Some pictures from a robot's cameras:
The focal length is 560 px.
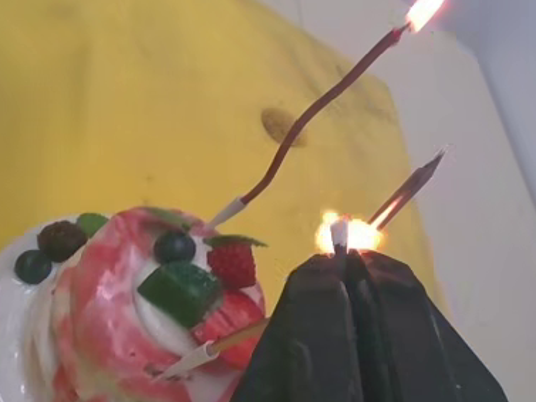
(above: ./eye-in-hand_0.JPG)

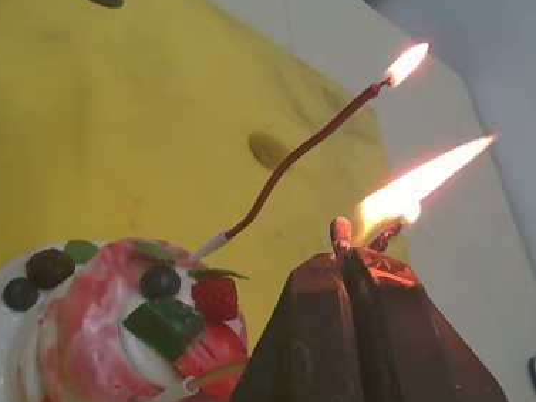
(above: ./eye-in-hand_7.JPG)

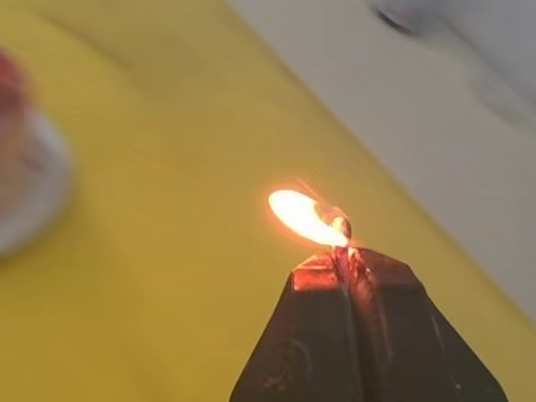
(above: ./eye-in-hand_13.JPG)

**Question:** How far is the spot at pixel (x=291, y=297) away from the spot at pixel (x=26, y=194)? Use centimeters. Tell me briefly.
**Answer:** 22.9cm or so.

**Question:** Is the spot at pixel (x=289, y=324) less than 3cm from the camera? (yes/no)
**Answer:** no

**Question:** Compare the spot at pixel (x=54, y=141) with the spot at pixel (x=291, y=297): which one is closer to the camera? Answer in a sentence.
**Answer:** The spot at pixel (x=291, y=297) is in front.

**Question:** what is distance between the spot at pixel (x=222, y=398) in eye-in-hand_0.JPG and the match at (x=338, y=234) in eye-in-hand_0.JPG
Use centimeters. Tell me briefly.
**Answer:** About 10.7cm apart.

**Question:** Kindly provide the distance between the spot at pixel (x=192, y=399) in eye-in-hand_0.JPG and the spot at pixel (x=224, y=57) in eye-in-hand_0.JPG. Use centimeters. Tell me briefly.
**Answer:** Looks like 29.0cm.

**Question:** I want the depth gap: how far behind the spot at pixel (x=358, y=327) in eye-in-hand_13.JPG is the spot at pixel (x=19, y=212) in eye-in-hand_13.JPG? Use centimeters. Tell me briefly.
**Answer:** About 19.6cm.

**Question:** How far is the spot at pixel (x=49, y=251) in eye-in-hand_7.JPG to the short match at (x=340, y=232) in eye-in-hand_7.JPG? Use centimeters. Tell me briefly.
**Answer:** Somewhere around 18.5cm.

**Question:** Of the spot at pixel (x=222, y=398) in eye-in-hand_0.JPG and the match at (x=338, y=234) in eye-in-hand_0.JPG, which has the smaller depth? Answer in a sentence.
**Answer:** The match at (x=338, y=234) in eye-in-hand_0.JPG is nearer.

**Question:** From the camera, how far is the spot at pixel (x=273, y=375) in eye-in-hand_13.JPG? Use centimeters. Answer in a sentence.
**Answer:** It's about 6.5cm away.

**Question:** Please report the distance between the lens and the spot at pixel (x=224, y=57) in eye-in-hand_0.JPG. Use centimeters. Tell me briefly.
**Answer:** 42.1cm, roughly.

